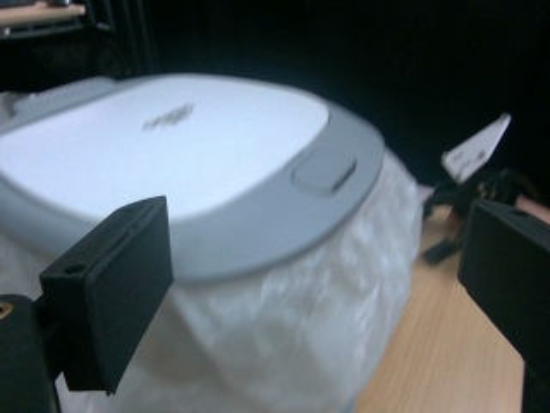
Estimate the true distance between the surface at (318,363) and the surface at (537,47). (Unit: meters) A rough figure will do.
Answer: I get 1.22 m.
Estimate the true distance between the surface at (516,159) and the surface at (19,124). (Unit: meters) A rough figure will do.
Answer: I get 1.33 m.
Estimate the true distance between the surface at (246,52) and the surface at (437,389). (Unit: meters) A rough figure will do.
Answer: I get 1.36 m.
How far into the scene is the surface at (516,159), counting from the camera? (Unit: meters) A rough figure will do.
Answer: Close to 1.17 m.
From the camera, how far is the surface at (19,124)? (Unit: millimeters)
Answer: 216 mm from the camera.
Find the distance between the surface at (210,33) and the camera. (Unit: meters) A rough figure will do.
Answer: Around 1.47 m.
